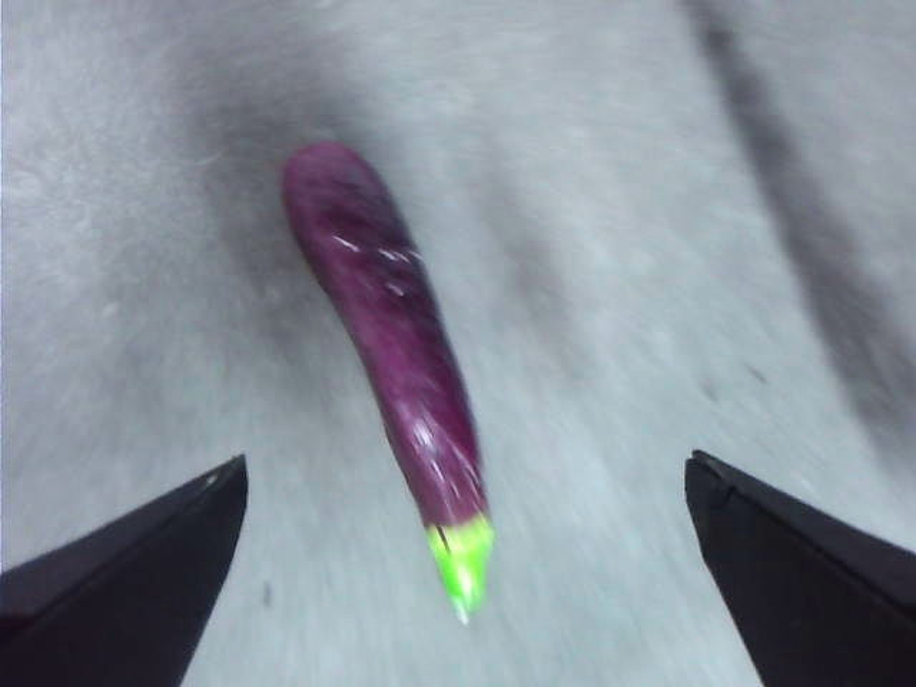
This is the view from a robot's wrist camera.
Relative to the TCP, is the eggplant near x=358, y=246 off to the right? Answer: No.
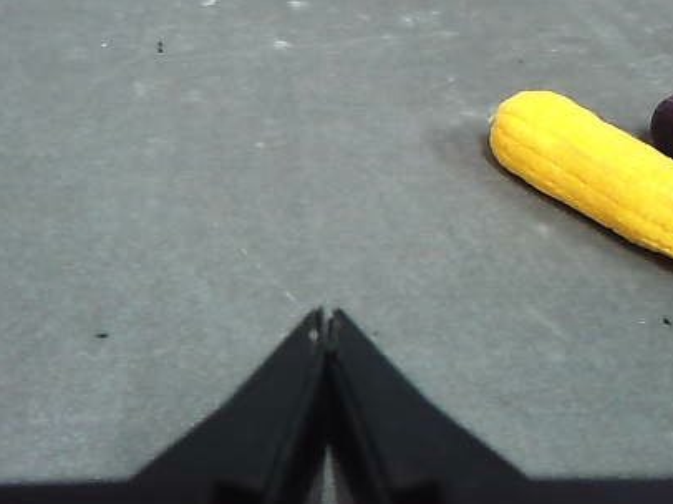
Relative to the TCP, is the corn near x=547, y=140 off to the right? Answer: Yes.
